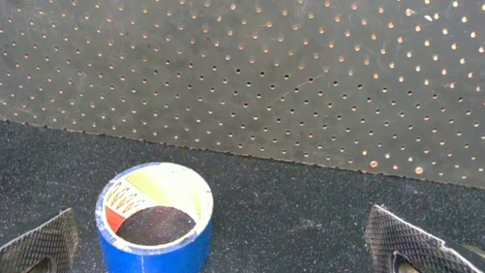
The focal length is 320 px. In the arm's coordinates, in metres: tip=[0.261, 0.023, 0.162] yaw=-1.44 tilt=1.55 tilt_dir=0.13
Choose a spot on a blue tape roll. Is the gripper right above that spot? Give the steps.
Blue tape roll: pixel (154, 222)
Where the gripper would land: below the picture
Error right in the picture ≈ -0.052 m
Error up in the picture ≈ 0.130 m
Picture right, in the arm's axes = (cos(yaw), sin(yaw)) = (cos(-1.44), sin(-1.44)) = (0.130, -0.991)
Picture up, in the arm's axes = (-sin(yaw), cos(yaw)) = (0.991, 0.130)
Move = error right · picture right + error up · picture up = -0.052 · (0.130, -0.991) + 0.130 · (0.991, 0.130) = (0.122, 0.068) m
Target = tip + move = (0.261, 0.023) + (0.122, 0.068) = (0.383, 0.091) m
Distance to move = √(0.122² + 0.068²) = 0.140 m
Lined up (within 0.02 m)? 0.140 ≥ 0.02, so no
